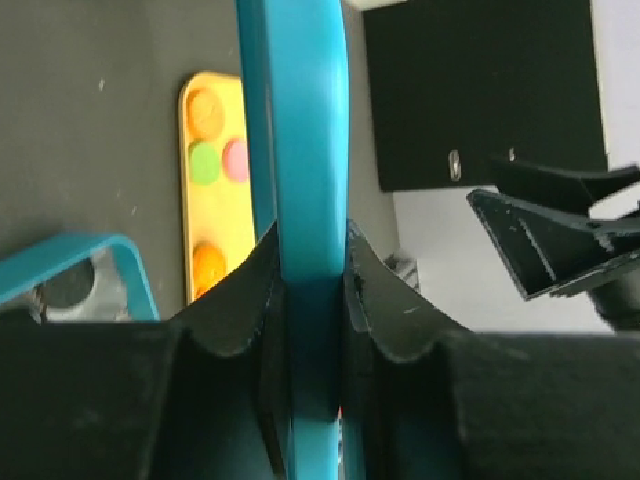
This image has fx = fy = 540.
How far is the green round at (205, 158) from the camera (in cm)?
51.5
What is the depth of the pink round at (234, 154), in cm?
55.3
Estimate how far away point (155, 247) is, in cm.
47.2
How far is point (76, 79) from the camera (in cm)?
41.6
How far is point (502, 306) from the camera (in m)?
0.860
